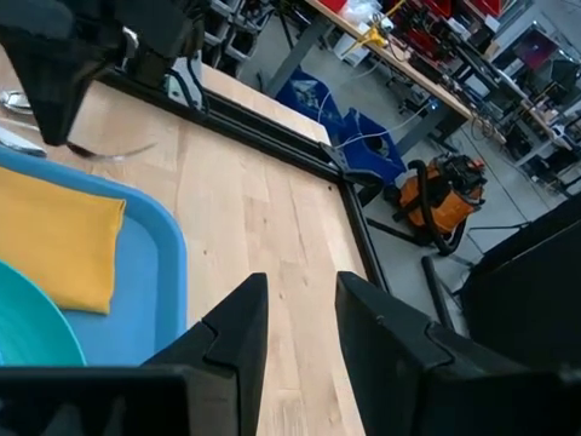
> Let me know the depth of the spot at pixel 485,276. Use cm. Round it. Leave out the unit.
257
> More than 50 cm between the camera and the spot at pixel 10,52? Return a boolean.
False
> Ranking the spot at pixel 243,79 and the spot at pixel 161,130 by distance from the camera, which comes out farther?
spot at pixel 243,79
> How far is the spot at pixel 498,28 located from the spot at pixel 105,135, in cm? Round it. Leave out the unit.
507
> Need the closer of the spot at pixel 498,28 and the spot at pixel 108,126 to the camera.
spot at pixel 108,126
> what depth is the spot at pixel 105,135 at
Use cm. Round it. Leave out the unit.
43
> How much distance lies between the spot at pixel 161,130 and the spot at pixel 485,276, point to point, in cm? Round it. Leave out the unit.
255
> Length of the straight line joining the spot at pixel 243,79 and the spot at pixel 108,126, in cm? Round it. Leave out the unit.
237
